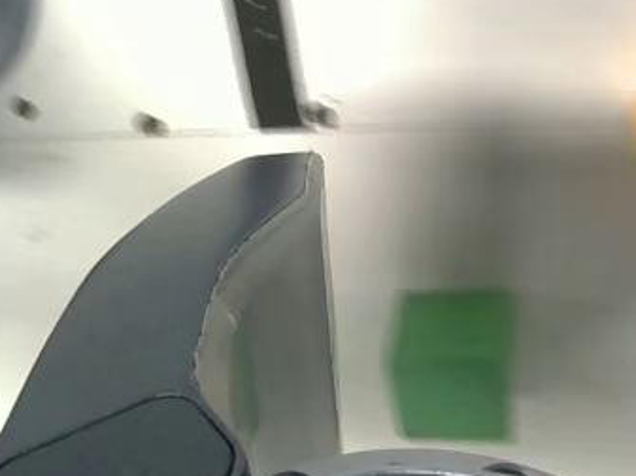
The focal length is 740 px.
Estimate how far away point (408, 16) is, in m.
0.227
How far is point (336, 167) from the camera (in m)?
0.261
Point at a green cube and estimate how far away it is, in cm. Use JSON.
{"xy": [453, 363], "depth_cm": 24.5}
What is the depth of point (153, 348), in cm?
8.2
